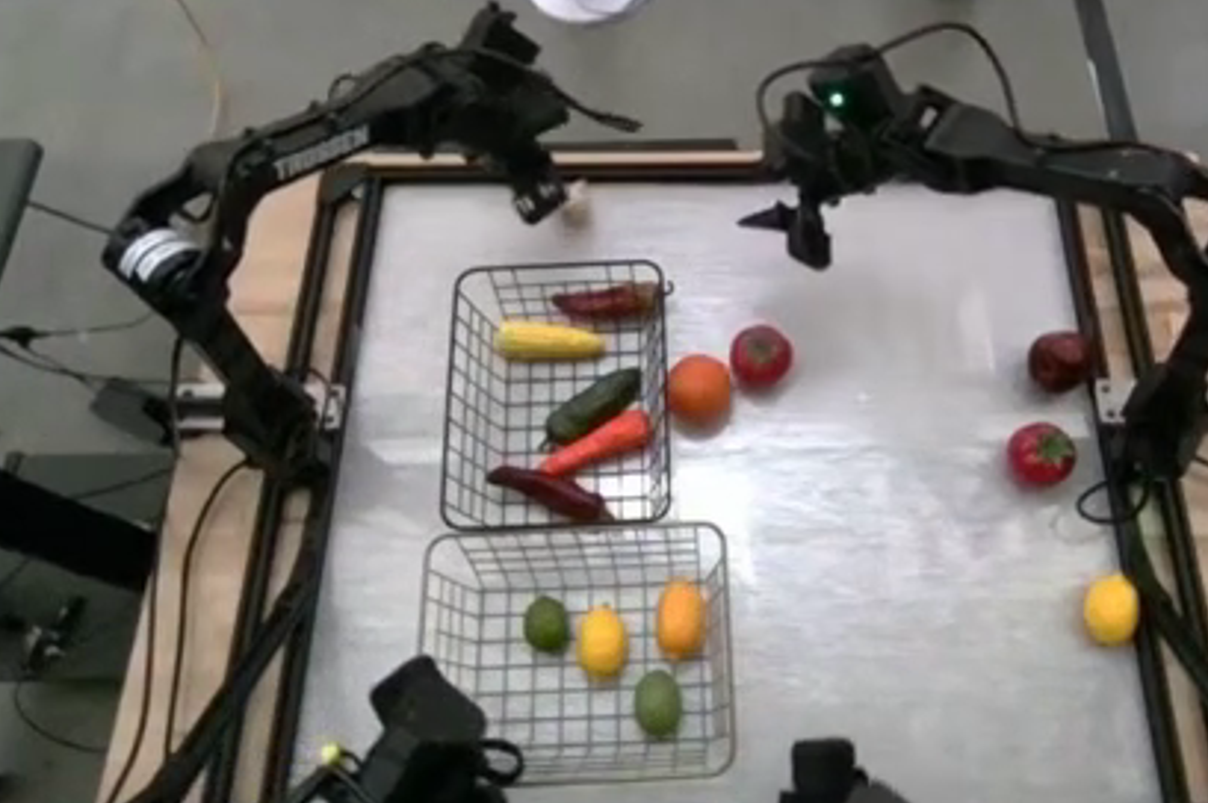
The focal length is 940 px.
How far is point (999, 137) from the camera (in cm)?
79.6
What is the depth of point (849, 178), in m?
0.902
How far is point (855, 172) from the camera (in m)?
0.896
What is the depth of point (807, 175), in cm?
86.8
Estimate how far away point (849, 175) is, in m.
0.897
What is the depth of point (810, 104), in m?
0.965
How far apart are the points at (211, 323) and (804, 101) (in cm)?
58.3
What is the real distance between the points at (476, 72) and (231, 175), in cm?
25.7
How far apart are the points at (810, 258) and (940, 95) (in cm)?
19.1
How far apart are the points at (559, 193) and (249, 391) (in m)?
0.346
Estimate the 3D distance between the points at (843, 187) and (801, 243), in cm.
7.0
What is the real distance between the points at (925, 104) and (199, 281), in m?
0.618
